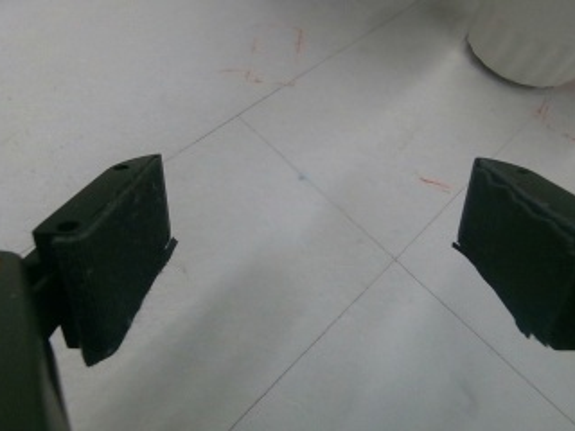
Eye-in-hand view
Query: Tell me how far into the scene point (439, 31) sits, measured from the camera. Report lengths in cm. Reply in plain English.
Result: Point (439, 31) sits about 21.6 cm away.
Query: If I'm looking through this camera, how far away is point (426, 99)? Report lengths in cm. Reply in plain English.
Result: Estimated at 19.1 cm.
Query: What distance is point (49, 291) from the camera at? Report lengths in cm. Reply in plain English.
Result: 7.1 cm or so.
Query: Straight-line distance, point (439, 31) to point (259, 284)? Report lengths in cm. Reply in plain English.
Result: Straight line: 17.6 cm.
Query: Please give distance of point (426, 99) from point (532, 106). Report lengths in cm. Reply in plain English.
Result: 5.5 cm
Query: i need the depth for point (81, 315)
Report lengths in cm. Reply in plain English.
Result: It's roughly 7.3 cm from the lens.
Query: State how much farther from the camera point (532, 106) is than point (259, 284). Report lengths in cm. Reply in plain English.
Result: Point (532, 106) sits 5.6 cm further back.
